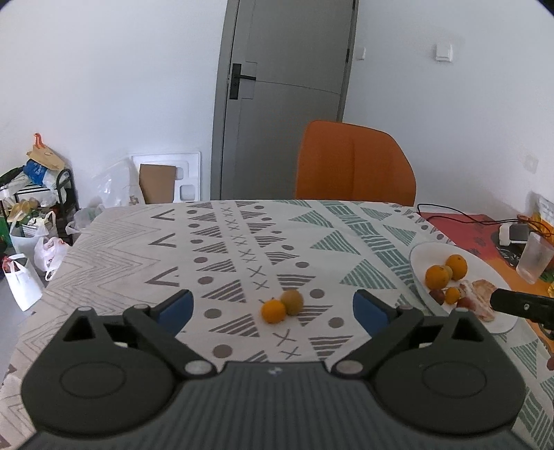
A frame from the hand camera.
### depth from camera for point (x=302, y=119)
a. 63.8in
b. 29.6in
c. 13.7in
a

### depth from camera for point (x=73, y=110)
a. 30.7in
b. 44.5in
b

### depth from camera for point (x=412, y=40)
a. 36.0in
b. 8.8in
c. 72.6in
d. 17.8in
a

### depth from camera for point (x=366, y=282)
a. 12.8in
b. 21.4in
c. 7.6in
a

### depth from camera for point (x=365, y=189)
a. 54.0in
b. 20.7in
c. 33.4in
c

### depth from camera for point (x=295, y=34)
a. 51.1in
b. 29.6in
a

